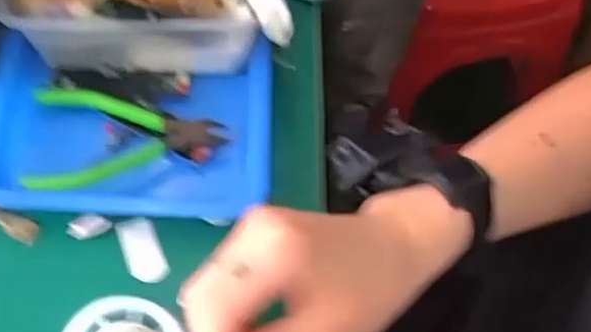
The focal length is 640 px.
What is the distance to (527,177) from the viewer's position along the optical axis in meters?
0.391

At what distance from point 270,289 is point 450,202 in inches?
4.79

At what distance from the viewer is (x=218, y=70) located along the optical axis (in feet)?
1.440

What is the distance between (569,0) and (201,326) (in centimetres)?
80.4

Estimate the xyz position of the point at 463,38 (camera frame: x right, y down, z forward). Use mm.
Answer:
(218, -168, 899)

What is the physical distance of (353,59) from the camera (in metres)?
0.800

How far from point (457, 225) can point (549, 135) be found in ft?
0.306

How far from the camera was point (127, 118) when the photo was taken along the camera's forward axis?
0.406 metres

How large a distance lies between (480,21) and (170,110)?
0.575 meters

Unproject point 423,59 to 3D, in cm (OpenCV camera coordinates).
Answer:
(17.1, -14.5, 92.4)

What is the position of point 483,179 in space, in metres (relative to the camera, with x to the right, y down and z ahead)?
(0.099, 0.008, 0.359)

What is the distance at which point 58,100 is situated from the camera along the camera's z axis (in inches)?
15.98

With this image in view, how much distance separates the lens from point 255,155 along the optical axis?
0.411 meters

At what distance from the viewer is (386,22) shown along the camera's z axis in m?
0.777

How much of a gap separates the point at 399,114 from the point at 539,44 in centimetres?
21.0

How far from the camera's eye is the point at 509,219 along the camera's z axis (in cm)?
39.7

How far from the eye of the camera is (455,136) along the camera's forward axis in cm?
104.3
